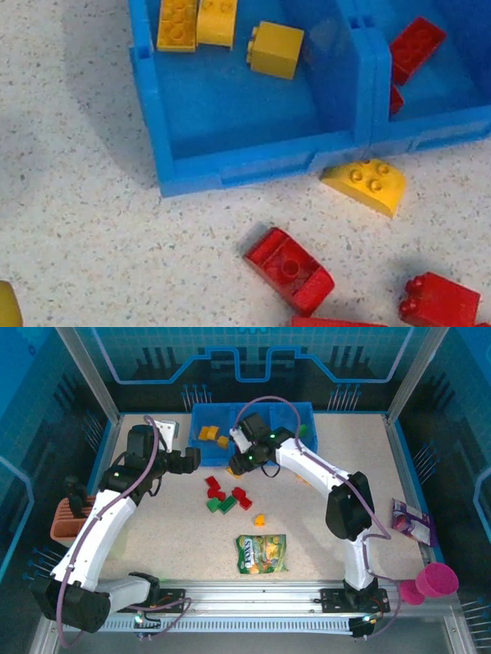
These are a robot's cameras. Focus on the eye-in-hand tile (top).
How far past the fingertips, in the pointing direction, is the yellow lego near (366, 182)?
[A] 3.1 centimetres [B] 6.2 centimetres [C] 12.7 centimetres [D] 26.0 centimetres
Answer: [D]
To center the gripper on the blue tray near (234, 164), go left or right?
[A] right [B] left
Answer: [B]
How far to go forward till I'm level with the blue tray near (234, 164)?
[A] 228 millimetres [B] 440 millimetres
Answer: [A]
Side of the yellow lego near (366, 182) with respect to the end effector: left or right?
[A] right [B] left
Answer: [A]
